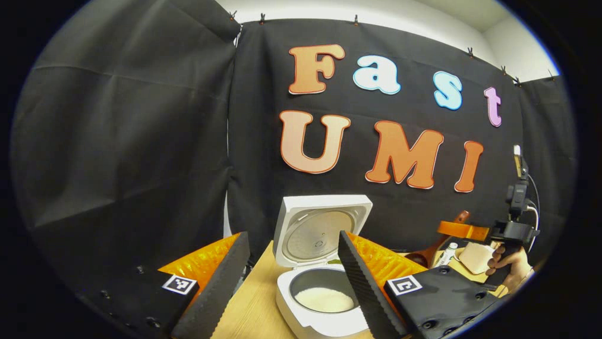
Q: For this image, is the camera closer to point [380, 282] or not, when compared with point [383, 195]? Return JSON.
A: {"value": true}
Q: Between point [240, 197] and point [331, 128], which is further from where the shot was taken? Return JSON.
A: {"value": "point [240, 197]"}
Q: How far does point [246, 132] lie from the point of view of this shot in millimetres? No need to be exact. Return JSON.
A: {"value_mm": 965}
